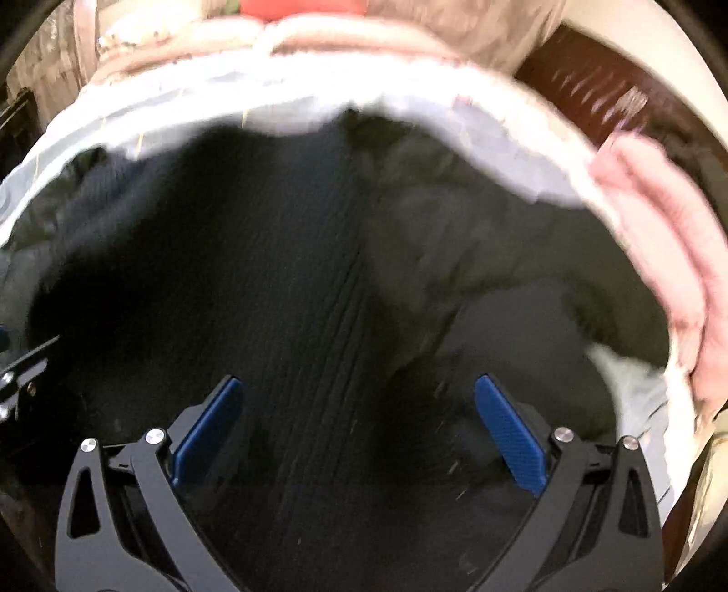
Operator: Identify whichever of the surface at column 151, row 441 and the surface at column 499, row 416 lies farther from the camera.
Robot: It's the surface at column 499, row 416.
Operator: camera to the surface at column 221, row 416 distance pls
(in inches)
Robot: 3 inches.
Operator: For the log: distance between the surface at column 220, row 425 and the surface at column 520, row 455 in inches?
Robot: Looks like 4 inches.
Operator: Give me the depth of the surface at column 220, row 425. (in inches)
Robot: About 3 inches.
Operator: Check whether the distance from the camera to the surface at column 177, row 474 exceeds 4 inches.
Robot: nope
Operator: how far apart the surface at column 177, row 474 and the surface at column 499, row 416
(in inches)
Robot: They're about 4 inches apart.
Operator: The surface at column 520, row 455 — depth in inches?
Robot: 3 inches, roughly.
